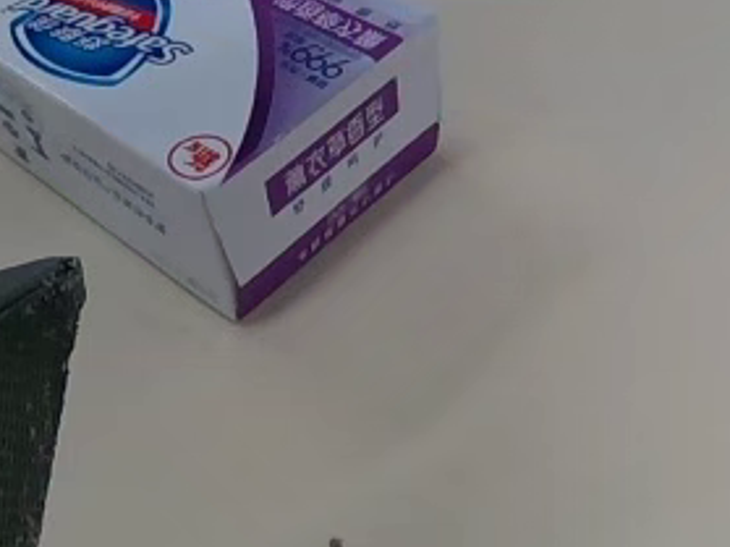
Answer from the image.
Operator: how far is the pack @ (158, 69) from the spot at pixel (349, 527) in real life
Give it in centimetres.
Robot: 8.5 cm
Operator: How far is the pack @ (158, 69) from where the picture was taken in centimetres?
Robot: 17.8 cm
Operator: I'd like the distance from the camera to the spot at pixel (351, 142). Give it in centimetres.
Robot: 18.0 cm
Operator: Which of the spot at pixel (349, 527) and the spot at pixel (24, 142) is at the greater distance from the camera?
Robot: the spot at pixel (24, 142)
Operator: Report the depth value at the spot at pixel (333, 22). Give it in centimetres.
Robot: 18.3 cm
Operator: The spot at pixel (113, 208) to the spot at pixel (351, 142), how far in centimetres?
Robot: 4.5 cm
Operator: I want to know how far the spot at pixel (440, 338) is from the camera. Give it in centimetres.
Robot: 17.4 cm
